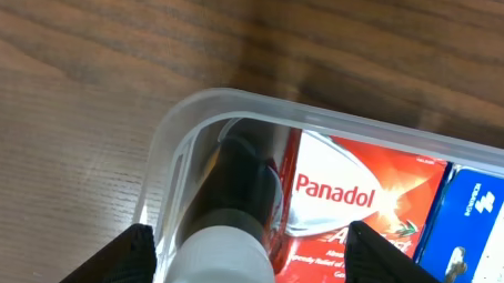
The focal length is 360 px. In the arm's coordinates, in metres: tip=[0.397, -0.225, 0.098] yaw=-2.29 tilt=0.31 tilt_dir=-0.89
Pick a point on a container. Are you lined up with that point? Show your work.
Container: at (194, 122)
Spot straight below the gripper: (228, 147)
Offset right in the picture ≈ -0.018 m
Offset up in the picture ≈ 0.015 m
Picture right, in the arm's axes = (cos(yaw), sin(yaw)) = (cos(-2.29), sin(-2.29)) = (-0.659, -0.752)
Picture up, in the arm's axes = (-sin(yaw), cos(yaw)) = (0.752, -0.659)
Move = offset right × picture right + offset up × picture up = -0.018 × (-0.659, -0.752) + 0.015 × (0.752, -0.659) = (0.023, 0.004) m
Target = tip + move = (0.397, -0.225) + (0.023, 0.004) = (0.420, -0.221) m
Distance to move = √(0.023² + 0.004²) = 0.023 m
Lined up (within 0.02 m)? 0.023 ≥ 0.02, so no
